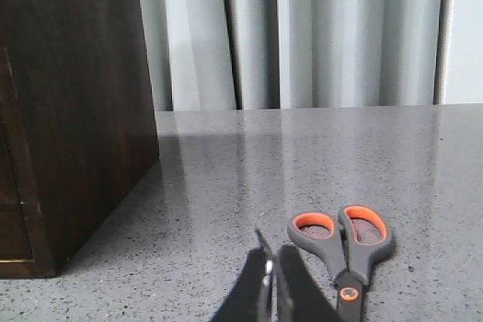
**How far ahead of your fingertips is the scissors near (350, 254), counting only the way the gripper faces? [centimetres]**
16.2 centimetres

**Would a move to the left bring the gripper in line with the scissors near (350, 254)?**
no

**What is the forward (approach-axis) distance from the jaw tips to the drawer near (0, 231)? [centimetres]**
16.6 centimetres

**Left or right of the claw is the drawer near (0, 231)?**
left

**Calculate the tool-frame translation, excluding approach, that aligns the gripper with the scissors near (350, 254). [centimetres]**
right 5.4 centimetres; down 9.7 centimetres

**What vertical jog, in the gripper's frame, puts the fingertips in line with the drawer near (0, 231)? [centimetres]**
down 8.0 centimetres

